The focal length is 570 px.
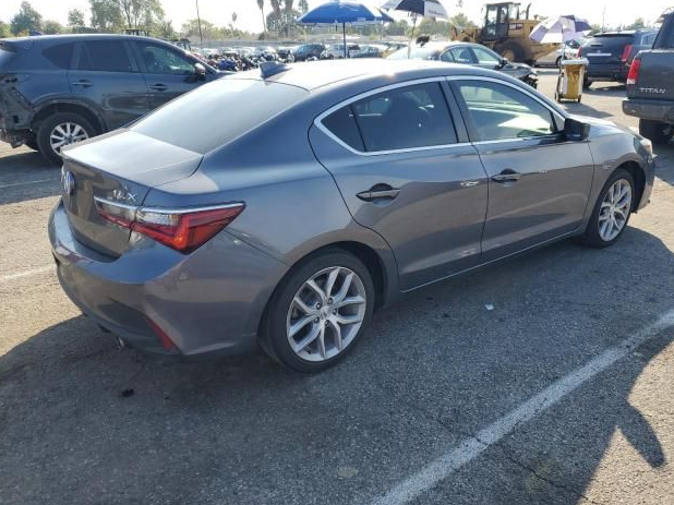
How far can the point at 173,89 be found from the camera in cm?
867

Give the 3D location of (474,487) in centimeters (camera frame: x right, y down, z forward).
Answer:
(58, 98, 238)

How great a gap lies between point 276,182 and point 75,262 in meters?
1.09

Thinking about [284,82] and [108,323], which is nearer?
[108,323]

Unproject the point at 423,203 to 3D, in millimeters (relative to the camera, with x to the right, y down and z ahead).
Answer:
(507, -287, 3324)

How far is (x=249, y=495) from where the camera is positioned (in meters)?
2.35

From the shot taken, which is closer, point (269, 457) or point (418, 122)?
point (269, 457)

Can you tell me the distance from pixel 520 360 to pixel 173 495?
2008 mm

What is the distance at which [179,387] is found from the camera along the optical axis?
3068 millimetres

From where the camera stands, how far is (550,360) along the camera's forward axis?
3282mm

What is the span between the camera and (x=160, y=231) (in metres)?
2.51

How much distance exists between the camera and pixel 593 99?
1540 centimetres

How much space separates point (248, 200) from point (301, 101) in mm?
736

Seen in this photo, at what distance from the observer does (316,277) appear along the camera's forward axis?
9.86 feet

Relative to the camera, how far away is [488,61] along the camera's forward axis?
1354 centimetres

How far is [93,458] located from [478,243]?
8.36 ft

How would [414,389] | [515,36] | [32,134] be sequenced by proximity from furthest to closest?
[515,36]
[32,134]
[414,389]

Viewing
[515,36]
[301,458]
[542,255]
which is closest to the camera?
[301,458]

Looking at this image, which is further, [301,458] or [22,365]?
[22,365]

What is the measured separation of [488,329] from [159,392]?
202 centimetres

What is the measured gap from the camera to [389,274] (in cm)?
332

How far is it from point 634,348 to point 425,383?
1.32 meters

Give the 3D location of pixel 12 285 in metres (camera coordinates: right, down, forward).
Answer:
(-2.42, 0.24, 4.24)
